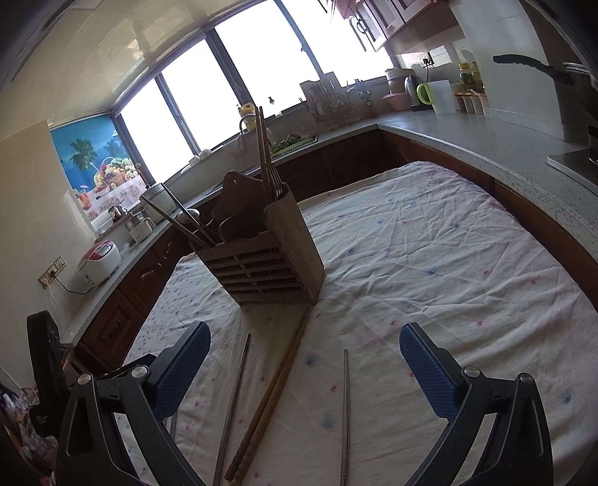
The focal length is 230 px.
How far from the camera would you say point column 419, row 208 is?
Approximately 0.356m
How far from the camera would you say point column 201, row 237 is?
Approximately 0.309m
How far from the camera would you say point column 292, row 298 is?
Approximately 0.302m
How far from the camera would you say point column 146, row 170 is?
Approximately 1.919m
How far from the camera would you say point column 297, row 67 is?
Approximately 1.404m
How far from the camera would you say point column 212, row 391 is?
Approximately 0.236m
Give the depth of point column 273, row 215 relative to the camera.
Approximately 0.237m
